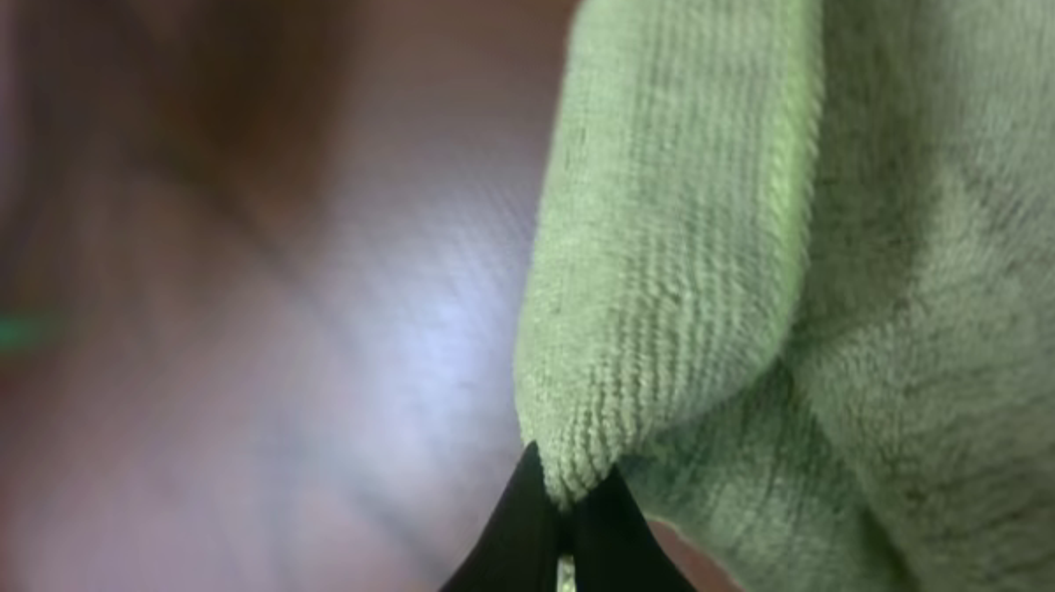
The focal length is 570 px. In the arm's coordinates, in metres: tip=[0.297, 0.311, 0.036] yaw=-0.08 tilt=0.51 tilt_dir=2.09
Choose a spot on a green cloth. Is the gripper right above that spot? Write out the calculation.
Green cloth: pixel (822, 325)
Spot straight below the gripper: (614, 415)
Gap right in the image: about 0.045 m
Gap up in the image: about 0.024 m
Image right, in the arm's axes = (cos(yaw), sin(yaw)) = (cos(-0.08), sin(-0.08)) = (0.997, -0.080)
Image up, in the arm's axes = (-sin(yaw), cos(yaw)) = (0.080, 0.997)
Move = gap right * image right + gap up * image up = 0.045 * (0.997, -0.080) + 0.024 * (0.080, 0.997) = (0.047, 0.020) m
Target = tip + move = (0.297, 0.311) + (0.047, 0.020) = (0.344, 0.331) m
Length of the move = sqrt(0.047^2 + 0.020^2) = 0.051 m
Lined up (within 0.02 m)? 0.051 >= 0.02, so no
